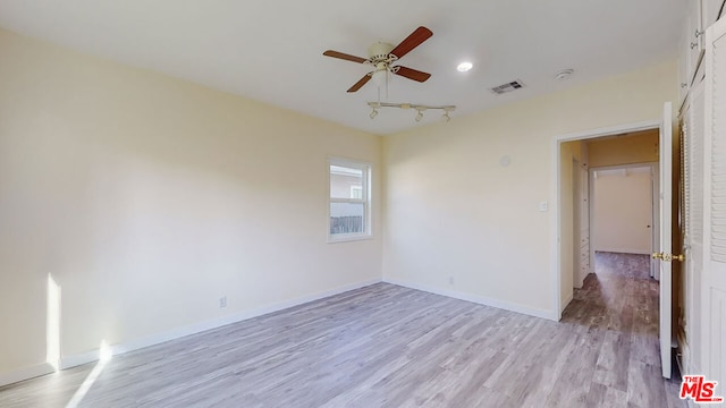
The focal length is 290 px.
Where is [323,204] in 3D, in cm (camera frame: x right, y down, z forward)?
(-60, 1, 445)

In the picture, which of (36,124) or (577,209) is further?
(577,209)

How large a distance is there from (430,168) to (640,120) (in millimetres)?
2457

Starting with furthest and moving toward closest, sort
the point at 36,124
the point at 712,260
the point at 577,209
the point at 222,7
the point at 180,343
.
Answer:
the point at 577,209 → the point at 180,343 → the point at 36,124 → the point at 222,7 → the point at 712,260

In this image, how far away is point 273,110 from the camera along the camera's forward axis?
3.85 metres

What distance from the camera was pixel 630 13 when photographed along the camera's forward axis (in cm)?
205

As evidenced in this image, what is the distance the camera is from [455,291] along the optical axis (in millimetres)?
4324

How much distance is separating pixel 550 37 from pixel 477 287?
3.06 meters

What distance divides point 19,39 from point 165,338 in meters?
2.83

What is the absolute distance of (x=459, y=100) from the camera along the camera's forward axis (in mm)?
3646

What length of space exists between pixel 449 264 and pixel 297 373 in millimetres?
2786

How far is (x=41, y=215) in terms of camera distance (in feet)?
7.78

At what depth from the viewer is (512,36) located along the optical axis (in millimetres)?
2332

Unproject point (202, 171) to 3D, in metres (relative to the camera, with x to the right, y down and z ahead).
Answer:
(-1.78, -0.36, 3.24)

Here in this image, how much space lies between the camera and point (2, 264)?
7.27 ft

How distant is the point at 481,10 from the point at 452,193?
8.87 ft

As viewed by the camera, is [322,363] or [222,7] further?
[322,363]

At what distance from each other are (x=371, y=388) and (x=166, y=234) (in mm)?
2478

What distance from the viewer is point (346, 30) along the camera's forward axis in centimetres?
224

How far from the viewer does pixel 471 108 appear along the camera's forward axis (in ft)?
12.9

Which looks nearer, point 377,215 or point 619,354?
point 619,354

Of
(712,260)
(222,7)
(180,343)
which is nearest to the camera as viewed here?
(712,260)

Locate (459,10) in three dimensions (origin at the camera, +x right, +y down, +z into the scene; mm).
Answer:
(676, -1348, 2031)
